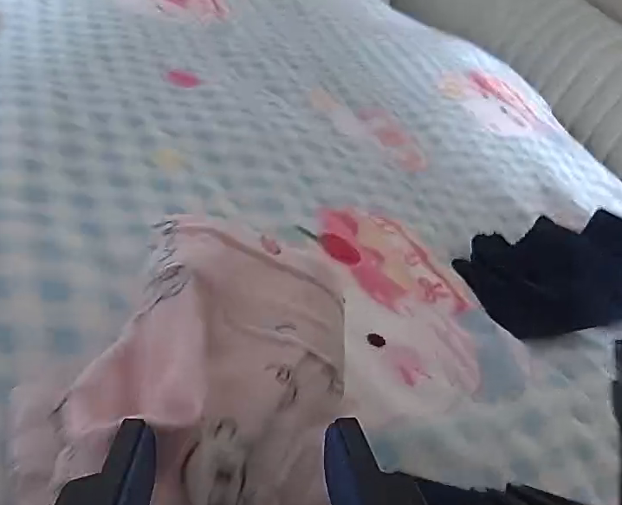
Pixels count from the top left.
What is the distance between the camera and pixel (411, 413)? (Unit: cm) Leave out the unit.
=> 28.0
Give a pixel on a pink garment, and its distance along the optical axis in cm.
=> (240, 380), 14.2 cm
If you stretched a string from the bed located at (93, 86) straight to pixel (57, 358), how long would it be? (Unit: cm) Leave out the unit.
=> 30.1
